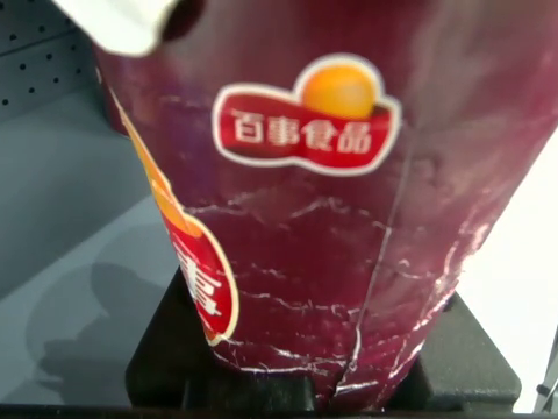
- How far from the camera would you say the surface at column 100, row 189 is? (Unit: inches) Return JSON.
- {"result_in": 11.5}
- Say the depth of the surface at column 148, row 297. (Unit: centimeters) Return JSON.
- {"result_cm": 24.7}
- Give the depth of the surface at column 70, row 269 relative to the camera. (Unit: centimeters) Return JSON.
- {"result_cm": 24.5}
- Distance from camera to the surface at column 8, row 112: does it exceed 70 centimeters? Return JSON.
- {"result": false}
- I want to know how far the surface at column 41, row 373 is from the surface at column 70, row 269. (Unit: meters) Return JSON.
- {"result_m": 0.066}
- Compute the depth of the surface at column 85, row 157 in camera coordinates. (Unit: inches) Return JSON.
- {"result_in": 12.1}
